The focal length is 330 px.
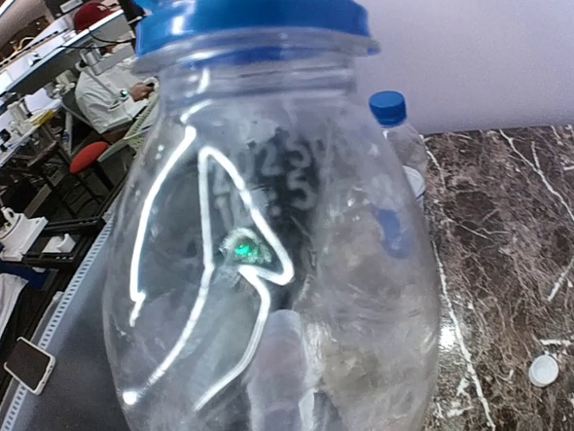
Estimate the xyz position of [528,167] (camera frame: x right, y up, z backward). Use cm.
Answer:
(39.8, 7.9, -44.7)

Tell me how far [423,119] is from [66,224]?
0.883m

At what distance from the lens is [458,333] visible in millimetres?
320

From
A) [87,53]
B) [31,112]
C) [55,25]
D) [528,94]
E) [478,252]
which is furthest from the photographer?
[55,25]

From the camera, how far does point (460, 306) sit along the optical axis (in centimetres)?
34.0

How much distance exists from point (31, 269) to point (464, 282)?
0.980 meters

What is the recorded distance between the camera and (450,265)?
0.384 m

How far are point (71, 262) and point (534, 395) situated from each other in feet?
2.690

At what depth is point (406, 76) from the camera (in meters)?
0.550

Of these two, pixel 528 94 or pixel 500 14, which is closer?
pixel 500 14

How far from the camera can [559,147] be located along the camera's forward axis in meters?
0.452

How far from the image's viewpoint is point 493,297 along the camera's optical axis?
0.332 meters

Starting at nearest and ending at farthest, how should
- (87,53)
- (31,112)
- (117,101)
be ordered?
(87,53) → (117,101) → (31,112)

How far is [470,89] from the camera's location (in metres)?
0.531

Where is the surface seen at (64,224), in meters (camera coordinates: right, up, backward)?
(-0.587, -0.022, -0.749)

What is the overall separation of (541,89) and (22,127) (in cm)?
329.1

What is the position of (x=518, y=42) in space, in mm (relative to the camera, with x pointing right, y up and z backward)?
(414, 310, -444)

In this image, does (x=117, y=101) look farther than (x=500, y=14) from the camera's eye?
Yes

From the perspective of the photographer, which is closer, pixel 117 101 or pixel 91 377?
pixel 91 377

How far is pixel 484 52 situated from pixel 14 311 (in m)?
1.242

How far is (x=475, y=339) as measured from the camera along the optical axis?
1.009ft

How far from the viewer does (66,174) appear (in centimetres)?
278.9

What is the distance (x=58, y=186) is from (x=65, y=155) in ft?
1.397
